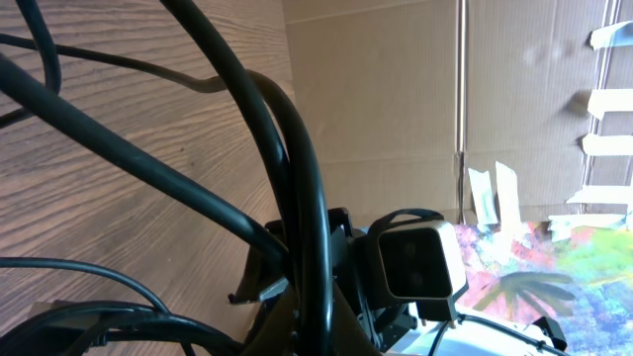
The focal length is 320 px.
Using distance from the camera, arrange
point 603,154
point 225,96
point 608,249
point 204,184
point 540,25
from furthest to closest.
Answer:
point 608,249 > point 603,154 > point 540,25 > point 225,96 > point 204,184

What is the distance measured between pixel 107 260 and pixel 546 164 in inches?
38.47

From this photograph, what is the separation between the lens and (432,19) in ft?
2.51

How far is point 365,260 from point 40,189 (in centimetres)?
23.2

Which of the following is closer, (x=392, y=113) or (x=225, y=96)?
(x=225, y=96)

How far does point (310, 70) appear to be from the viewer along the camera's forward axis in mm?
861

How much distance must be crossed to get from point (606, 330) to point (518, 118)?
771mm

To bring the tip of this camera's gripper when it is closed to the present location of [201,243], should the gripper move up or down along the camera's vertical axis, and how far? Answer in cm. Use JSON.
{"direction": "down", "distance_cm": 5.1}

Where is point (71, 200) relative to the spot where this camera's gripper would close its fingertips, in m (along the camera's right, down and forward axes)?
(-0.189, -0.017, 0.151)

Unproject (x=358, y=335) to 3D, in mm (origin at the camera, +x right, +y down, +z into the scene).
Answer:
(8, 30, 61)

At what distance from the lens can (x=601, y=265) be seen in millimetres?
923

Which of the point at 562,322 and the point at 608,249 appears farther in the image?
the point at 562,322

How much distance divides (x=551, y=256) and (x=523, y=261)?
0.244 feet

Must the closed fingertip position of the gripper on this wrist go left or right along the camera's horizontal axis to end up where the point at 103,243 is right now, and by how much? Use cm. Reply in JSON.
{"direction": "left", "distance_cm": 18.2}

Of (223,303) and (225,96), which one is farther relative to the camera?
(225,96)

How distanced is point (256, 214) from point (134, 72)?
337 mm

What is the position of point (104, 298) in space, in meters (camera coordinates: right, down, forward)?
(-0.181, 0.102, 0.271)

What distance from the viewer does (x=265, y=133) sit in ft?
0.24

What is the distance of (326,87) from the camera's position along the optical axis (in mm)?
869

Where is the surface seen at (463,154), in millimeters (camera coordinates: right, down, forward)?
(397, -65, 874)

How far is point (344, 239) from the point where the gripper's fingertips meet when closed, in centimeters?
11.5

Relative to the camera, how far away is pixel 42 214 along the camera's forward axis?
225 mm

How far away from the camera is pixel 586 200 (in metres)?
0.86

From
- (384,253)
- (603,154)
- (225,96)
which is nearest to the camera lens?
(384,253)

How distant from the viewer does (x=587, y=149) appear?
811 millimetres

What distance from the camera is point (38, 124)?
0.739 ft

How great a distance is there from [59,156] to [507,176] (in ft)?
3.14
